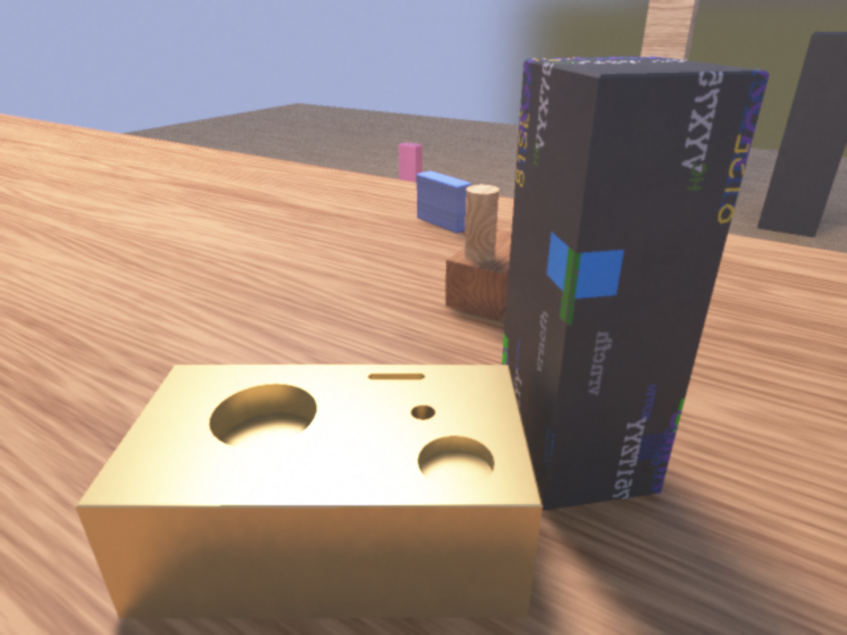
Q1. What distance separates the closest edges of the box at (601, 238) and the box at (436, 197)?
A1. 24.2 cm.

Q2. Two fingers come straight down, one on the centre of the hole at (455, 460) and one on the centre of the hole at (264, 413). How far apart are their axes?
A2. 6.6 cm.

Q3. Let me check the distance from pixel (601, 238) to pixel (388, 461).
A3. 8.9 cm.

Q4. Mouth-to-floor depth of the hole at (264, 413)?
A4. 1.3 cm.

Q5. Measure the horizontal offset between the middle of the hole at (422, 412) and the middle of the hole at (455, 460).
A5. 2.5 cm.

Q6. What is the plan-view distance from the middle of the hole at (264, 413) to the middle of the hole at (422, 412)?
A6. 5.2 cm.

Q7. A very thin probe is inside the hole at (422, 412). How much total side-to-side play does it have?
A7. 0.9 cm.

